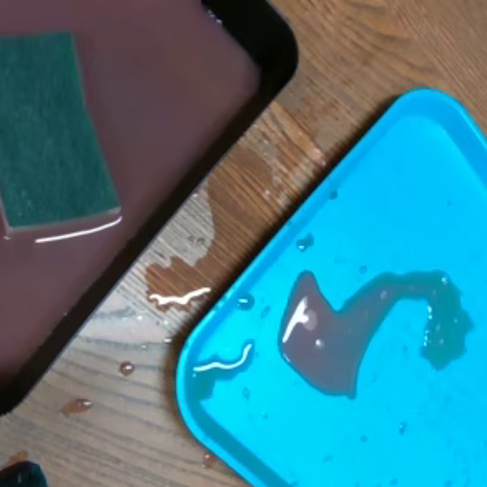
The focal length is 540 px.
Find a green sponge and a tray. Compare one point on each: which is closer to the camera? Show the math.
Green sponge: at (20, 77), depth ≈ 25.3 cm
Tray: at (419, 462), depth ≈ 39.5 cm
Depths: 25.3 < 39.5
Closer to the camera: green sponge
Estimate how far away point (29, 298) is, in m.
0.280
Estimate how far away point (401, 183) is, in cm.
39.2
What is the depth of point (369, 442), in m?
0.375
